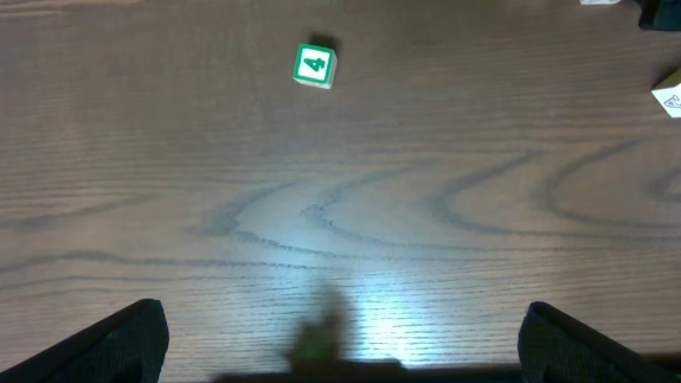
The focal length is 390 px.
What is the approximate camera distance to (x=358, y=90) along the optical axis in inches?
13.61

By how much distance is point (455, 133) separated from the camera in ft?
1.129

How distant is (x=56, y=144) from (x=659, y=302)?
0.592 metres

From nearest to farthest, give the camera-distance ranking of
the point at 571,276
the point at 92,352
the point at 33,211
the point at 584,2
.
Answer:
the point at 92,352 → the point at 584,2 → the point at 571,276 → the point at 33,211

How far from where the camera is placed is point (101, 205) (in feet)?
1.251

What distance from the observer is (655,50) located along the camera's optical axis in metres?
0.321

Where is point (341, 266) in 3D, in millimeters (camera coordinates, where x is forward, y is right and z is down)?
(370, 1, 71)

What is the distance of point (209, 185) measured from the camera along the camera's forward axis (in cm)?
36.9

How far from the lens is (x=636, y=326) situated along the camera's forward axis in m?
0.355

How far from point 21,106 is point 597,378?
1.597 ft

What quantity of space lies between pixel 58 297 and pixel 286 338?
243mm

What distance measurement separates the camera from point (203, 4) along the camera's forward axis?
346 mm

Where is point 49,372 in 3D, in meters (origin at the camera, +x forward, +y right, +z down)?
(0.061, -0.046, 0.029)

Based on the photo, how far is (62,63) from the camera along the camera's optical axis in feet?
1.196

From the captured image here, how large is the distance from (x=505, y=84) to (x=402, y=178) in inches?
4.78

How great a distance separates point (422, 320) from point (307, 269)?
12.0 cm

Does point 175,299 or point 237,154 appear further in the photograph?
point 175,299

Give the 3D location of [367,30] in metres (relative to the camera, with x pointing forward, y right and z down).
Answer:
(0.338, 0.024, -0.143)

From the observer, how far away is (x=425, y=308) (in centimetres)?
36.9

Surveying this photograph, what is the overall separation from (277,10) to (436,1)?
5.52 inches

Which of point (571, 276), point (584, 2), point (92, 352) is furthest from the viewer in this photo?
point (571, 276)

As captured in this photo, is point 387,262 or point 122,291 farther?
point 122,291

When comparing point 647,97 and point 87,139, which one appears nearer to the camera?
point 647,97
